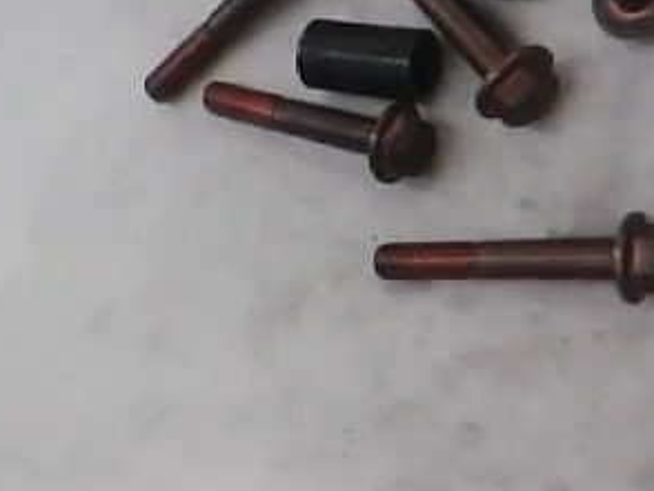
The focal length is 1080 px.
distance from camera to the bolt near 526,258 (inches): 10.1
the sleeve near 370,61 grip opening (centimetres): 1.7
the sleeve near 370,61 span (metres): 0.038
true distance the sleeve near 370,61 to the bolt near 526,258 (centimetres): 6.4
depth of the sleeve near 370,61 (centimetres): 27.3
